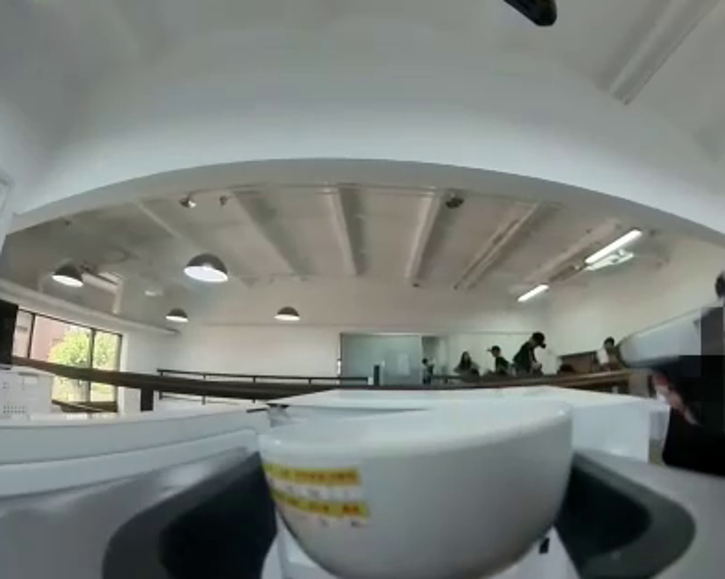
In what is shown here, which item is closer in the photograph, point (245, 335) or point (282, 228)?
point (282, 228)

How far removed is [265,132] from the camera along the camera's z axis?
152.3cm

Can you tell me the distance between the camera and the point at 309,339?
5769 millimetres

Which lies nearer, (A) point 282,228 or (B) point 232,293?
(A) point 282,228

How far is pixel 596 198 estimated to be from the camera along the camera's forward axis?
55.19 inches

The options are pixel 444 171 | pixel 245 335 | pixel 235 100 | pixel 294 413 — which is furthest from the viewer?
pixel 245 335

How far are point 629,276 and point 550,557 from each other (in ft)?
20.445

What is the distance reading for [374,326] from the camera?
582.1 cm

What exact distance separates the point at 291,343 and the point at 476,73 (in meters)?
5.373

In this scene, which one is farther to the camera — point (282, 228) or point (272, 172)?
point (282, 228)

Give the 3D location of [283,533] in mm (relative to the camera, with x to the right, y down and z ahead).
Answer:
(-110, 298, 274)

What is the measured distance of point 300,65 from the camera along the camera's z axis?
168.6 centimetres

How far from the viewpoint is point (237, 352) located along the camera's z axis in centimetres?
566.8

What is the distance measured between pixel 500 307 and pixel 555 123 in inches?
191.12

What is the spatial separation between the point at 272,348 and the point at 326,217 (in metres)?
2.905

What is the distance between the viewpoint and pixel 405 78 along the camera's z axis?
5.281 feet

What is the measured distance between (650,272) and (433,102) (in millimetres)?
5210

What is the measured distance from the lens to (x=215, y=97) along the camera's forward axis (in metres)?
1.661

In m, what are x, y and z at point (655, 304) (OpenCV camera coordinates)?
(5.081, 0.136, 3.311)

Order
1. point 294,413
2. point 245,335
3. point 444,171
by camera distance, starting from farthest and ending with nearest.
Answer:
1. point 245,335
2. point 444,171
3. point 294,413

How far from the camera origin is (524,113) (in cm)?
152.7

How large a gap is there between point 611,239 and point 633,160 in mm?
2438

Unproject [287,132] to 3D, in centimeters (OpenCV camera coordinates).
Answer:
(-44.2, -89.6, 151.0)
